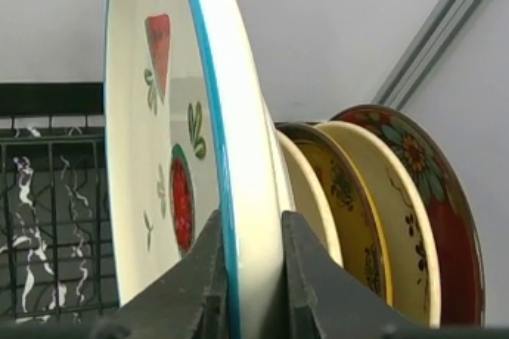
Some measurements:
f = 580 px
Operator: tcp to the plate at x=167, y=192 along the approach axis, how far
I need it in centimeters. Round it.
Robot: 6
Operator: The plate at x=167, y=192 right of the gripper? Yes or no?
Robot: no
